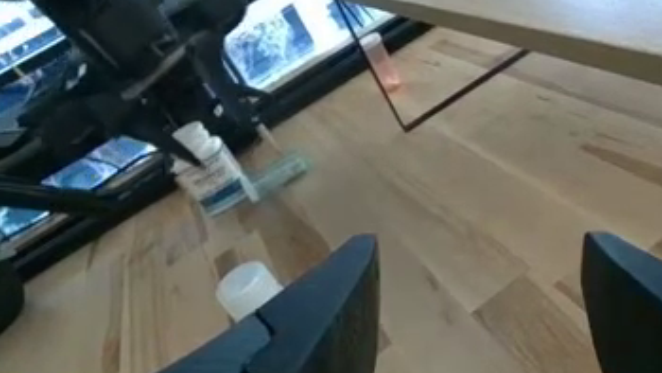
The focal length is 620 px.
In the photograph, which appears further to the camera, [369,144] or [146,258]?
[146,258]

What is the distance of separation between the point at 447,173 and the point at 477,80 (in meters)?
0.152

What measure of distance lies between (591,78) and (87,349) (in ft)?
1.533

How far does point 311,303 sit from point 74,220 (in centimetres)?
75.4

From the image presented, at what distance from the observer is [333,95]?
29.75 inches

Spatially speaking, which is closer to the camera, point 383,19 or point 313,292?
point 313,292

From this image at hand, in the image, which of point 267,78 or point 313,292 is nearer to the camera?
point 313,292

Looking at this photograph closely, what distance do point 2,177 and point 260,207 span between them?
313mm

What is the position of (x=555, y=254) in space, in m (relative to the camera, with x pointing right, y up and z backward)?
(0.131, -0.040, -0.344)

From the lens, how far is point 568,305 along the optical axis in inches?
12.14

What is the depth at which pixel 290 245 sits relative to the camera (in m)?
0.509

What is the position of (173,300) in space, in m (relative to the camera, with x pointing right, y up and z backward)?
(-0.126, -0.092, -0.535)

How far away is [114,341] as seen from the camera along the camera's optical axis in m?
0.527

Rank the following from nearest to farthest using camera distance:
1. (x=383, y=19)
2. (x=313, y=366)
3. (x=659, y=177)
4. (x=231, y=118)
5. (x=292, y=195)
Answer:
(x=313, y=366) → (x=659, y=177) → (x=292, y=195) → (x=231, y=118) → (x=383, y=19)

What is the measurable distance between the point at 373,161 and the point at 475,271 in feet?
0.677

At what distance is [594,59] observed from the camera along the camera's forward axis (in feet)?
0.651

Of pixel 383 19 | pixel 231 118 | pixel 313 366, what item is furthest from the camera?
pixel 383 19

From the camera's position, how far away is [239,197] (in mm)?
637

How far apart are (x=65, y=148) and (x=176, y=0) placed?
5.91 inches

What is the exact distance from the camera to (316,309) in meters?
0.077

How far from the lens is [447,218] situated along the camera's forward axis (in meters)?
0.426

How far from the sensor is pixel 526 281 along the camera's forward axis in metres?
0.339

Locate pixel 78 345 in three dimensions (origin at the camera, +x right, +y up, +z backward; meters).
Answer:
(-0.204, -0.130, -0.554)
